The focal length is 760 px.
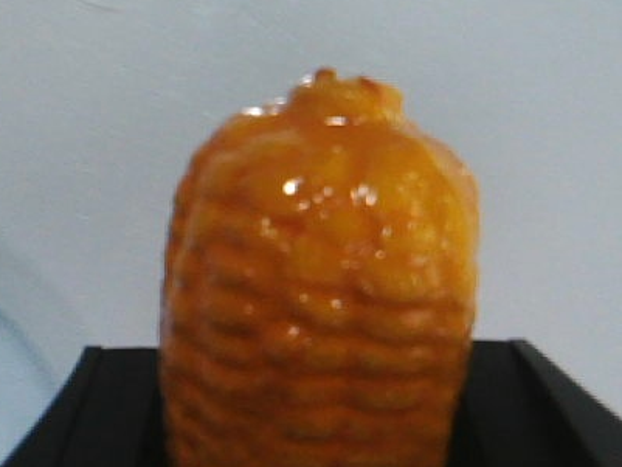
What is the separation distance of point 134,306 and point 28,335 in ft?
0.11

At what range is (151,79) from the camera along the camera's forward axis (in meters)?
0.25

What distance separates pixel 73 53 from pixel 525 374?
0.20m

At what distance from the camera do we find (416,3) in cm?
25.6

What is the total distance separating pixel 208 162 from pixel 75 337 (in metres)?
0.17

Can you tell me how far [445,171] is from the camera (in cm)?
22.6

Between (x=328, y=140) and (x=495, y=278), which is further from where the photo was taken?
(x=495, y=278)

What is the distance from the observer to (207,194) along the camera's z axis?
0.298 feet

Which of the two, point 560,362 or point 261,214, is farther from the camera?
point 560,362

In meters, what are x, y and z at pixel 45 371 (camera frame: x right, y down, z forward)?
(-0.085, 0.044, 0.246)

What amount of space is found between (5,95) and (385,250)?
0.669 ft

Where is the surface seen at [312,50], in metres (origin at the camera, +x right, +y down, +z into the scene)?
(0.001, -0.062, 0.254)

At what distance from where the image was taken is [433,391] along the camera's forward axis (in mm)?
94

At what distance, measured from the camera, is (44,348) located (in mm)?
247

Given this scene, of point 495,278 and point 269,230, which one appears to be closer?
point 269,230

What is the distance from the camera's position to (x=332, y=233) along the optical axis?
0.283 ft

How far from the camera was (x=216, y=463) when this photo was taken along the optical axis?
94mm

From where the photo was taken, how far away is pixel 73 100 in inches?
9.93

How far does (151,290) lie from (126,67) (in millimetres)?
75

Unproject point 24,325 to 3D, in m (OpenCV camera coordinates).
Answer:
(-0.092, 0.029, 0.247)

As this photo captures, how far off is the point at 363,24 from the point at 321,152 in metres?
0.18
